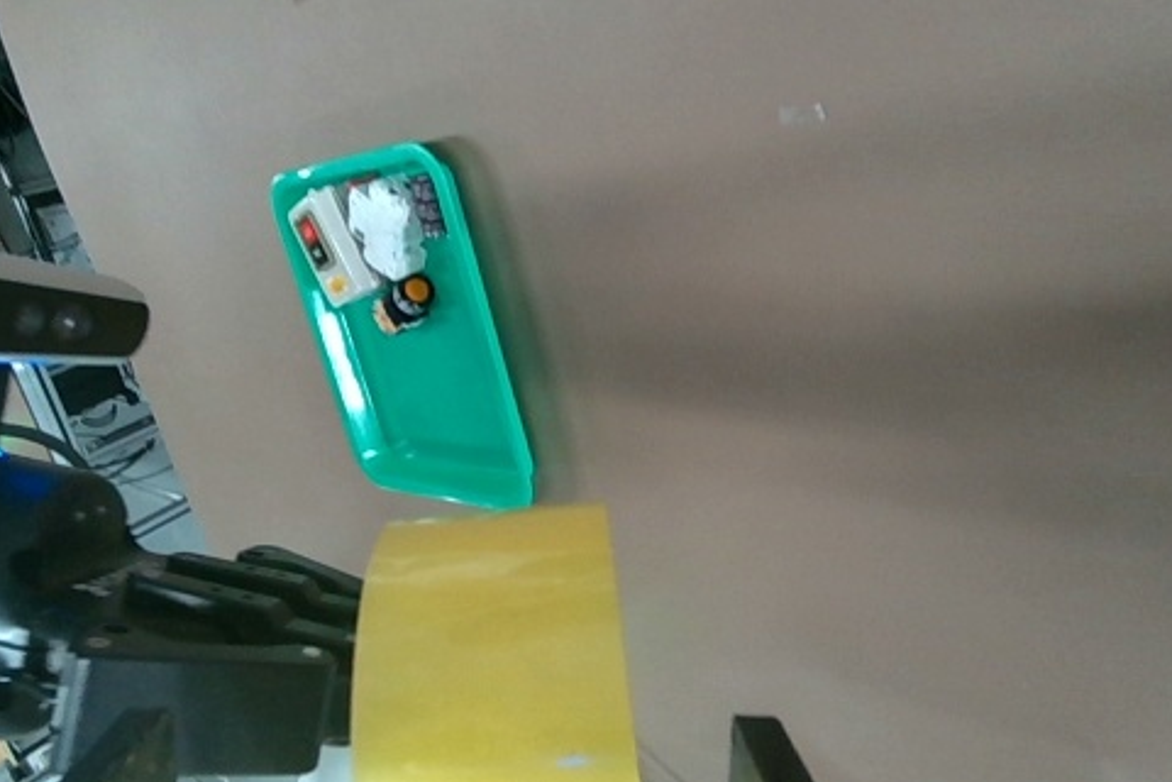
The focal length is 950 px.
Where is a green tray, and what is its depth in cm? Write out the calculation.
Position in the image: (428, 406)
Edge pixels: (353, 158), (449, 499)
Size in pixels = √((449 - 353)² + (499 - 158)²) = 354 px
True size ≈ 33.0 cm
Depth = focal length × true size / size in pixels = 950 × 33.0 / 354 = 88.6 cm
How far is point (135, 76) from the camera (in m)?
1.059
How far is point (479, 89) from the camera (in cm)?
71.1
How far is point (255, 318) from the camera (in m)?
1.100
